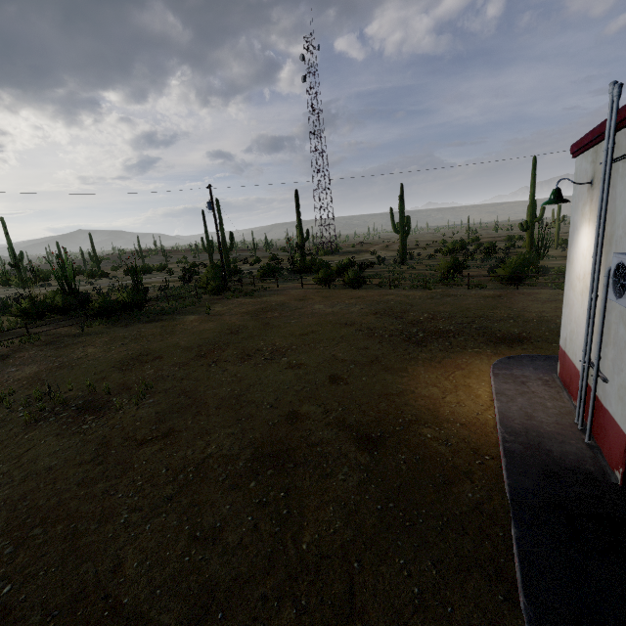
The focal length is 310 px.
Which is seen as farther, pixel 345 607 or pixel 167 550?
pixel 167 550

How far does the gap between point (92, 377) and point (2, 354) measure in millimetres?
7275

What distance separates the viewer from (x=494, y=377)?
303 inches

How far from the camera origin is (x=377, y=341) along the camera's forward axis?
10945 millimetres

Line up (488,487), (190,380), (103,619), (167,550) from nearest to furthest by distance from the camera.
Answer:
(103,619), (167,550), (488,487), (190,380)

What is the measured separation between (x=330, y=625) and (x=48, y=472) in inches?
225

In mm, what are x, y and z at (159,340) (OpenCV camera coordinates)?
(-6751, 1229, 13805)

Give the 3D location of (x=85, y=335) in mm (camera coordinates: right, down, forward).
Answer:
(-11773, 1139, 16203)

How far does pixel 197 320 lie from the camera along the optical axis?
17312 mm

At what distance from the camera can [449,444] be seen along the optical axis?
5570 millimetres

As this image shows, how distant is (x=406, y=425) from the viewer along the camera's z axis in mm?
6164

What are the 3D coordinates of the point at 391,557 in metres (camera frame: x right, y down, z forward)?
(0.93, 2.89, 3.71)

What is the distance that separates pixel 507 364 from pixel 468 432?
3428mm

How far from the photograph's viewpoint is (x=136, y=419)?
7.41 m

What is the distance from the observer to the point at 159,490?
16.7 feet

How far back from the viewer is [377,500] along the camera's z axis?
4.53 meters

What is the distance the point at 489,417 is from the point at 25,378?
46.2 ft

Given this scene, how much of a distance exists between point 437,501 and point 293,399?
3.94 meters

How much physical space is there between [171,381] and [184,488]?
15.7 feet

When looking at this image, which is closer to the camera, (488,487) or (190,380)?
(488,487)

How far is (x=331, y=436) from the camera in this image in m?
6.04

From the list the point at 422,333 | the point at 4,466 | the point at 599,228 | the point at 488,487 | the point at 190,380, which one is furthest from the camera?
the point at 422,333

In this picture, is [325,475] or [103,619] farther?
[325,475]
